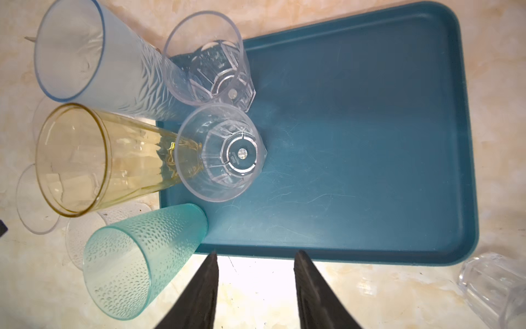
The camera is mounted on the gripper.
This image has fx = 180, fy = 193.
> How distant is the tray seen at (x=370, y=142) from the gripper fingertips, in inches? Return JSON.
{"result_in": 7.9}
